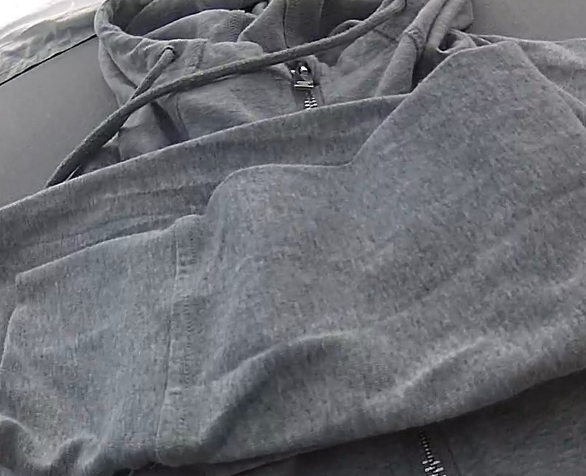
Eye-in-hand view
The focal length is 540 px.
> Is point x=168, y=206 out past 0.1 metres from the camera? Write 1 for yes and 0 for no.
1
